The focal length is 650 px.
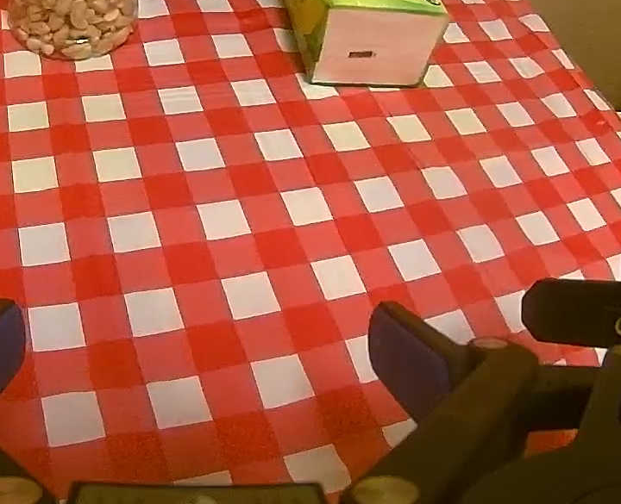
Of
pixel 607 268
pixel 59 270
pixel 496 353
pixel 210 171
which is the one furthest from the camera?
pixel 607 268

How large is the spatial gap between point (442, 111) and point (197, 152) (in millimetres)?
206

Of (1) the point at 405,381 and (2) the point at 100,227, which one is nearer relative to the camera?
(1) the point at 405,381

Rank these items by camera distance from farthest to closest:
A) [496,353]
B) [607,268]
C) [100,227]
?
[607,268]
[100,227]
[496,353]

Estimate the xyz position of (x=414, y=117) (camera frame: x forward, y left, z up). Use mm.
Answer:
(491, -82, 102)

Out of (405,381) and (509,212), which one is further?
(509,212)

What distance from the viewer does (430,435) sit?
77 mm

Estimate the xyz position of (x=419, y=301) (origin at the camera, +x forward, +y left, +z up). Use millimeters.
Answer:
(391, -67, -31)

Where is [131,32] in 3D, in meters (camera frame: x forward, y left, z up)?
(0.470, 0.138, 0.172)

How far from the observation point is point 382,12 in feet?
1.419

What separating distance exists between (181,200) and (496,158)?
24.7cm

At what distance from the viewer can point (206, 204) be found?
0.394m

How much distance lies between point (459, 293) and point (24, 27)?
35.9 cm

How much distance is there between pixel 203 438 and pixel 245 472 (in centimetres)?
2.7

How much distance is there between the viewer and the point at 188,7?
50.2cm

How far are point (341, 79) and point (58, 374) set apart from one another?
306 millimetres

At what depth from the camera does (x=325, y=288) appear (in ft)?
1.252

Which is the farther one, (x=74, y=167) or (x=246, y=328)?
(x=74, y=167)

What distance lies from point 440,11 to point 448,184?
0.127m

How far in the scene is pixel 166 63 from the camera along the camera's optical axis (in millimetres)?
463

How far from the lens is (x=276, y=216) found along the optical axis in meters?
0.403

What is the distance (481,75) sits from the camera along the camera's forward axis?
0.547 m

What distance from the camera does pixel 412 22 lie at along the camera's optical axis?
448 millimetres
